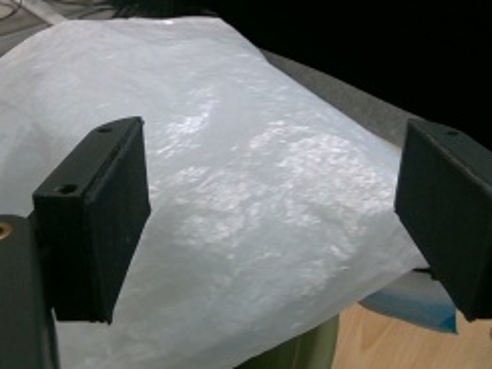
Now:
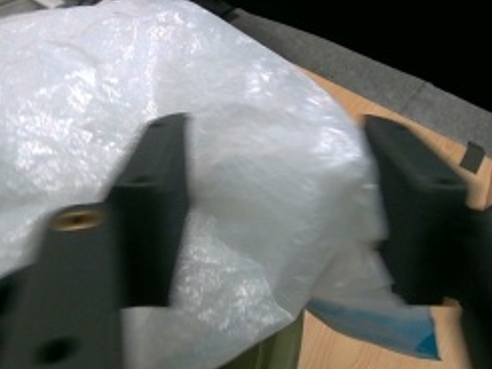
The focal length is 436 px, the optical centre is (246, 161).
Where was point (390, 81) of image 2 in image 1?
[394, 118]
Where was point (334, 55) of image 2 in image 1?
[340, 91]
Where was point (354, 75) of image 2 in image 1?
[359, 111]
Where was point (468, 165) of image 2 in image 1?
hidden
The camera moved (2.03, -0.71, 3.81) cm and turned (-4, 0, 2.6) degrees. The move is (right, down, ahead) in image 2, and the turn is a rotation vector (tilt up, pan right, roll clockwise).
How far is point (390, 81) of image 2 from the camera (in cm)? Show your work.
Same point in image 1: (394, 118)
Lens distortion: small
Without the rotation = (394, 118) rotated by (4, 0, -2.6) degrees = (393, 80)
Parallax in x = 393 - 390 = 3 px, too small to triangulate
Depth by eye ≈ 141.3 cm
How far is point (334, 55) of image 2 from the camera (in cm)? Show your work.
Same point in image 1: (340, 91)
Lens distortion: small
Without the rotation = (340, 91) rotated by (4, 0, -2.6) degrees = (337, 55)
Parallax in x = 337 - 334 = 3 px, too small to triangulate
Depth by eye ≈ 148.6 cm
